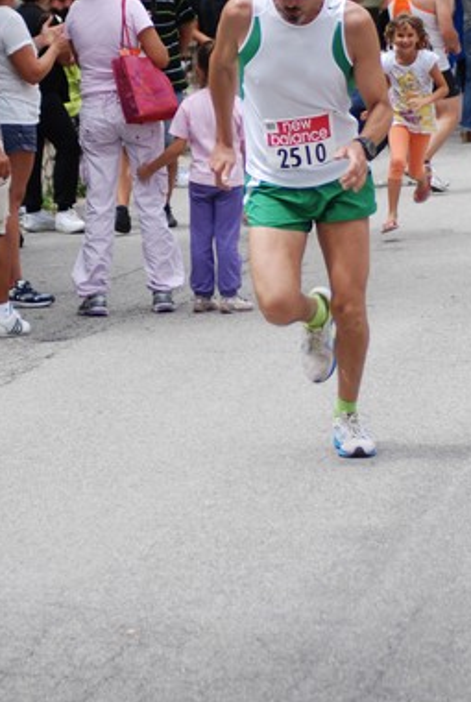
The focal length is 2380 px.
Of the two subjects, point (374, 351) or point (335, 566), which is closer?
point (335, 566)

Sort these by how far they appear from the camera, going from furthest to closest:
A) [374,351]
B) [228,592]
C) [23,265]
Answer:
[23,265] > [374,351] > [228,592]

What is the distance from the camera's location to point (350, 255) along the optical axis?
26.0ft

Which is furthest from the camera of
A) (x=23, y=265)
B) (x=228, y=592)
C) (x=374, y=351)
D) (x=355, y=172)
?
(x=23, y=265)

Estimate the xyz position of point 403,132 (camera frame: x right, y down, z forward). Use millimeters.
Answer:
(1032, -1343, 14597)

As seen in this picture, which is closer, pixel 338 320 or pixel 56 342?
pixel 338 320

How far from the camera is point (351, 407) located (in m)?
8.09

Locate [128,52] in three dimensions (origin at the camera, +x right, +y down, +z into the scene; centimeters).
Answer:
(-51, -142, 1130)

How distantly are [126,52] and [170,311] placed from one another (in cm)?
130

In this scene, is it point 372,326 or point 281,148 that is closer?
point 281,148

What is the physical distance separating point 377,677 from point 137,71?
5973 millimetres

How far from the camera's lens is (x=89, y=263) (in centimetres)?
1157

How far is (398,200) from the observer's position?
14.8 metres

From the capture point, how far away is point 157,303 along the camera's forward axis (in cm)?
1170

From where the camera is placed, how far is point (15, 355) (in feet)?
34.6

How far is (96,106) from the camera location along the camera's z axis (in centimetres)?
1141

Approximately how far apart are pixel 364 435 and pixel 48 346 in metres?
2.94

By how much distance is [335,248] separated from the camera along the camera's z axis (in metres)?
7.96

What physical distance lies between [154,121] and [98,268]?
2.62ft

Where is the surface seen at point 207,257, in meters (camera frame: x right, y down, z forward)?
(-0.13, -0.45, 11.48)

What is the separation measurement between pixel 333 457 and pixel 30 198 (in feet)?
24.2

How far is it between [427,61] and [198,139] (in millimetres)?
3529

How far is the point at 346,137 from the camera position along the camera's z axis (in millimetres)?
7920
